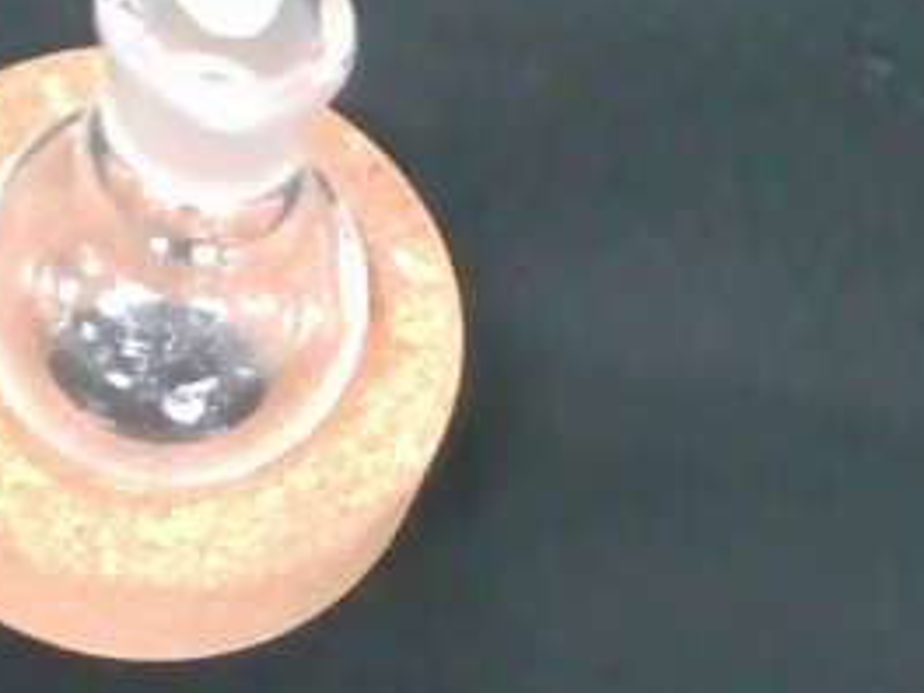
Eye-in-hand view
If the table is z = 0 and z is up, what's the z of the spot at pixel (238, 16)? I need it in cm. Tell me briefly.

It's 8.9 cm up.

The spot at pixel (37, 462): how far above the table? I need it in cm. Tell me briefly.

Its height is 2.9 cm.

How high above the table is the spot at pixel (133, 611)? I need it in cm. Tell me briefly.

It's 1.9 cm up.

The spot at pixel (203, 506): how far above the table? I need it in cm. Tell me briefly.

Its height is 2.8 cm.

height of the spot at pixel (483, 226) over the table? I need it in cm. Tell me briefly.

It's 0.0 cm up.

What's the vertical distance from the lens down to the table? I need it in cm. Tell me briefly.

The camera is at 28.4 cm.

